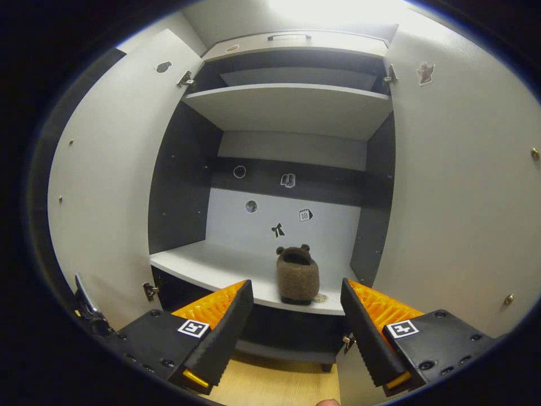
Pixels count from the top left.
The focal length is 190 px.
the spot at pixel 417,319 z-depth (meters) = 0.05
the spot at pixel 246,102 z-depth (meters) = 0.37
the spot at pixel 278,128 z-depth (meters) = 0.52
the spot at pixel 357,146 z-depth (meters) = 0.48
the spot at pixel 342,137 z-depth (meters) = 0.49
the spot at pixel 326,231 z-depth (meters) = 0.50
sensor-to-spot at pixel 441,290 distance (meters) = 0.08
